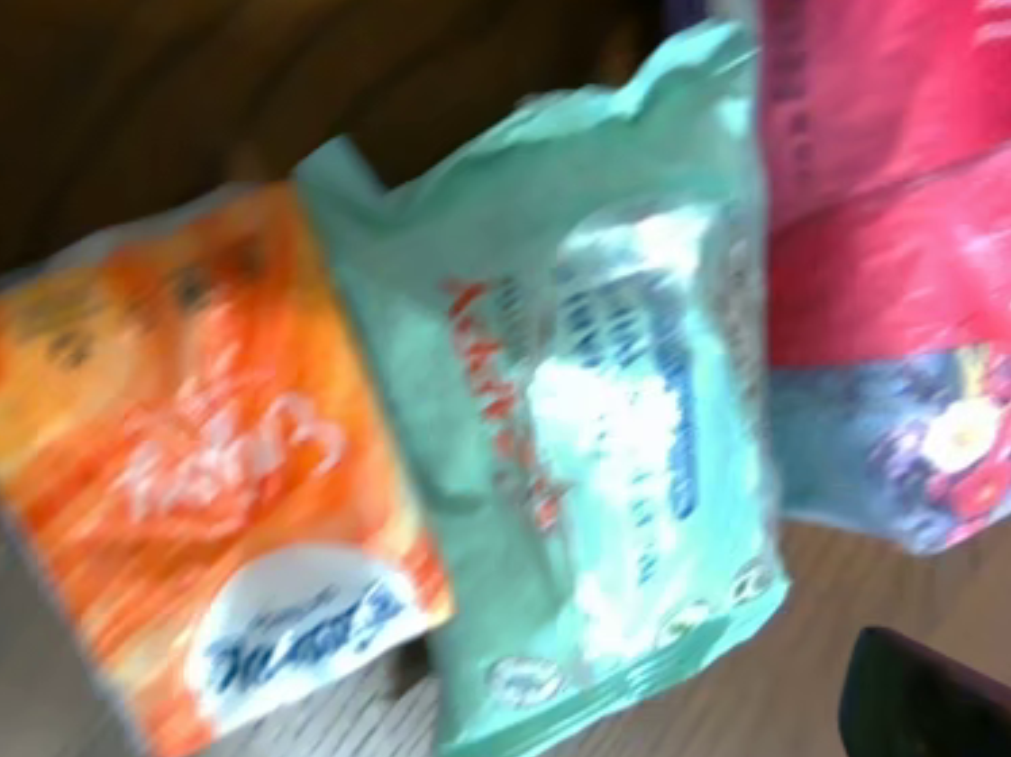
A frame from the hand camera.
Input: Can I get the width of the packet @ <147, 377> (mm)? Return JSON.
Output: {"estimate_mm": 50}
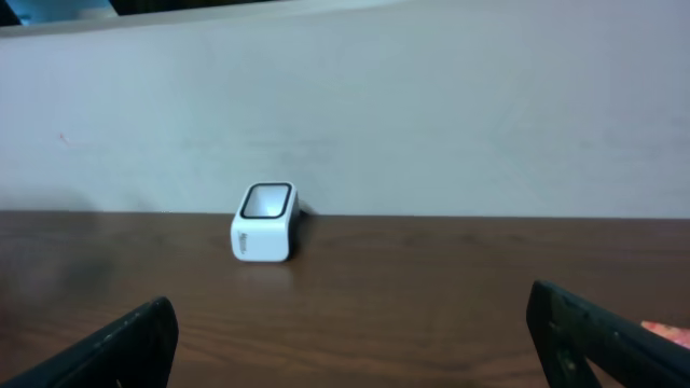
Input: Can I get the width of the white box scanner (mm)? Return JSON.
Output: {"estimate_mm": 91}
